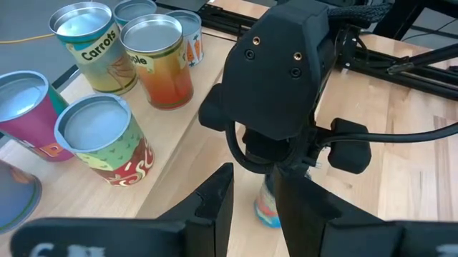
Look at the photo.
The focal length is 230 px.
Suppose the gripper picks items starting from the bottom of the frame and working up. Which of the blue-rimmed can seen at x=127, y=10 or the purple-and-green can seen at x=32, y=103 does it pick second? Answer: The blue-rimmed can
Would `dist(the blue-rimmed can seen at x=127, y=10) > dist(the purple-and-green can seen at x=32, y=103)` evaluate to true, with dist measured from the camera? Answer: Yes
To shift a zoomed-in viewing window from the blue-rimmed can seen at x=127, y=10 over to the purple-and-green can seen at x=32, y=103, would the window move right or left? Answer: Left
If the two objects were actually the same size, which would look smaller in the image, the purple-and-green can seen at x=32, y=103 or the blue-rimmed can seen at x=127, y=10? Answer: The blue-rimmed can
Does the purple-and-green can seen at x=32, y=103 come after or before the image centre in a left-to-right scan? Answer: Before
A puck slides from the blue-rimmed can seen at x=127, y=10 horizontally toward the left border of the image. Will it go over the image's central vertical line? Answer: No
